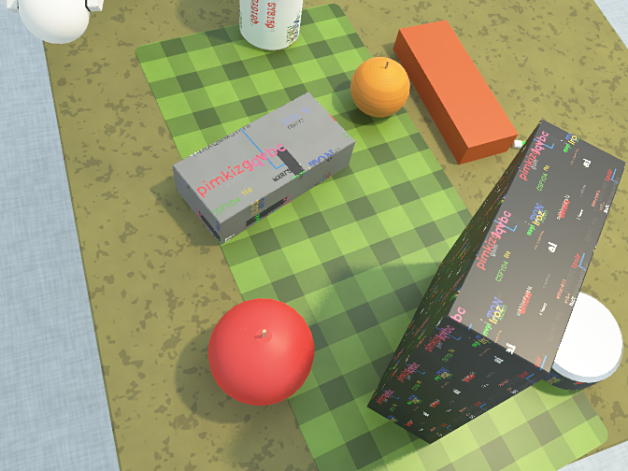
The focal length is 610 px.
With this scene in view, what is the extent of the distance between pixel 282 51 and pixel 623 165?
40.9 cm

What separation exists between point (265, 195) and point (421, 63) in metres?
0.245

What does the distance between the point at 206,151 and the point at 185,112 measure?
9.1 cm

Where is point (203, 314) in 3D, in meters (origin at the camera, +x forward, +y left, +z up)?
(0.523, 0.094, -0.067)

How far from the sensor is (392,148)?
2.063 ft

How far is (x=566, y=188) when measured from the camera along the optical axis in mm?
359

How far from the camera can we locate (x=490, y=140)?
0.610 metres

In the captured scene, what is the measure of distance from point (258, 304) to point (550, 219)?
22.2cm

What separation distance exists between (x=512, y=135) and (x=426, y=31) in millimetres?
158

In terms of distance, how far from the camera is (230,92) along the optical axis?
638 mm

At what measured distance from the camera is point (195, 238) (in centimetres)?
55.6

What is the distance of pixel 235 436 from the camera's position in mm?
480

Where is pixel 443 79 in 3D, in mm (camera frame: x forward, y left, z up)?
(641, -138, 166)

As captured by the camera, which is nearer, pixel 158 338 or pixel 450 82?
pixel 158 338

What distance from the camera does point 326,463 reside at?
1.566ft

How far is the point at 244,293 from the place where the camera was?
0.536 meters

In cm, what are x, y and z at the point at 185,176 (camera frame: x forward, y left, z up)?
(53.6, 11.2, 5.2)

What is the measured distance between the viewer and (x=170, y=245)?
550 millimetres

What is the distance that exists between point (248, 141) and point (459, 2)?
36.6 cm
